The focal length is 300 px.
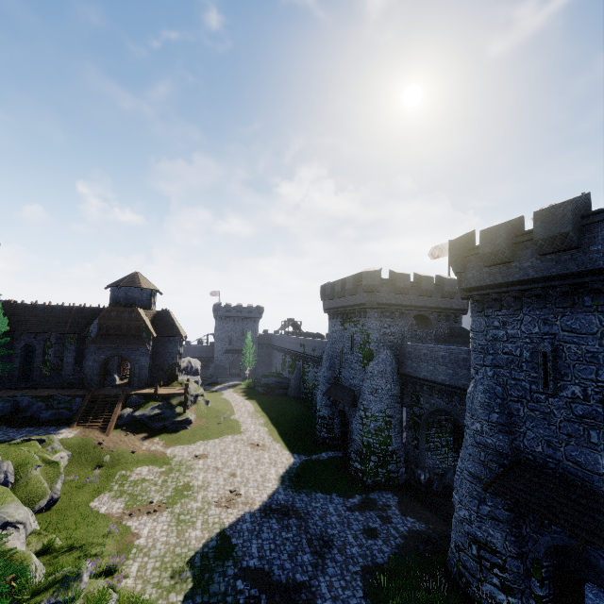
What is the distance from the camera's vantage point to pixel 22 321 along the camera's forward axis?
33.8m

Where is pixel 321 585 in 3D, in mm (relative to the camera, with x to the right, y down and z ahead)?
(894, 13110, 13961)

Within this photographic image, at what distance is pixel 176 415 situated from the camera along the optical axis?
3186cm

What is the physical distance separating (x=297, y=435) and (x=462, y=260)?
84.7 ft

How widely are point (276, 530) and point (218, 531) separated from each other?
3.25 metres

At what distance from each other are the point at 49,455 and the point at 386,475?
80.7ft

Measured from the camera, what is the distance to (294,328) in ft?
232

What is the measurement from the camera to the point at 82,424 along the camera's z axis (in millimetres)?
27203

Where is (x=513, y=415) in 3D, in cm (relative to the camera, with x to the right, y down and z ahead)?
(961, 516, 1370)

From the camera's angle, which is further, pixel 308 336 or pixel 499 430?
pixel 308 336

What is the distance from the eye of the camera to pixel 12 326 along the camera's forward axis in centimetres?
3328

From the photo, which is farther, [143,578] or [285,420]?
[285,420]

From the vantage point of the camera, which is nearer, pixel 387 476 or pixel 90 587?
pixel 90 587

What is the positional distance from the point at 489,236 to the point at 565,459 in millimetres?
9669

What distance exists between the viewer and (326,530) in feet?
58.2

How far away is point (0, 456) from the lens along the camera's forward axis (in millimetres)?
17859

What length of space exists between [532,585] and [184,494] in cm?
1918

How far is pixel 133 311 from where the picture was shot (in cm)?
3450

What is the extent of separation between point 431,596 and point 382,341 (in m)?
16.0

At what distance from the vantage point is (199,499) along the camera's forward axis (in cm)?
1980

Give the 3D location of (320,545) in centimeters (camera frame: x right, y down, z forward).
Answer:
(101, 1333, 1650)

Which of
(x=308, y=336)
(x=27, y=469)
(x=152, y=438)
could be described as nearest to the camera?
(x=27, y=469)

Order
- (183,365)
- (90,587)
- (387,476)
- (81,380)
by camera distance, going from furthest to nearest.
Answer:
1. (183,365)
2. (81,380)
3. (387,476)
4. (90,587)
